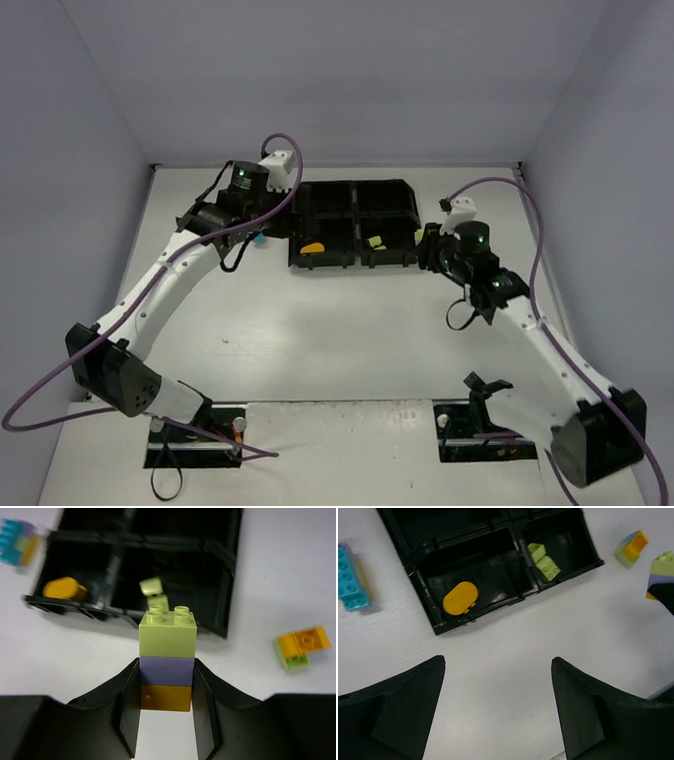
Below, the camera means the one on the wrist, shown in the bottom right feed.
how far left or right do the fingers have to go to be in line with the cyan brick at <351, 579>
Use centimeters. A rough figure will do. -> left 21
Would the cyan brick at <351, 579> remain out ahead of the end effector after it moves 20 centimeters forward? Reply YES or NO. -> NO
